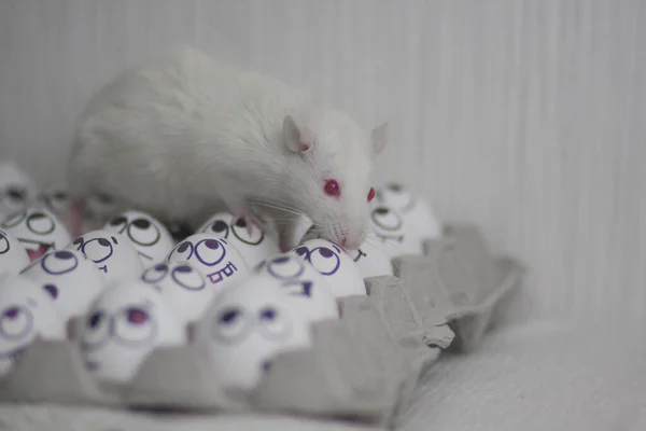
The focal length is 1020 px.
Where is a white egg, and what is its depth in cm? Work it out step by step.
Position in the image: (250, 332)
Endpoints: (213, 366), (284, 300)
Span in pixels = sqrt((284 - 213)^2 + (366 - 300)^2) = 97 px
Actual span ≈ 4.0 cm
Depth = focal length * actual span / span in pixels = 1020 * 4.0 / 97 = 42.1 cm
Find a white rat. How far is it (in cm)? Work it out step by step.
Position in the image: (224, 150)
Endpoints: (78, 122), (368, 176)
Span in pixels = sqrt((368 - 78)^2 + (176 - 122)^2) = 295 px
Actual span ≈ 16.1 cm
Depth = focal length * actual span / span in pixels = 1020 * 16.1 / 295 = 55.7 cm
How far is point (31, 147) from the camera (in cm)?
70.2
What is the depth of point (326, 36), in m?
0.646
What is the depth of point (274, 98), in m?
0.550
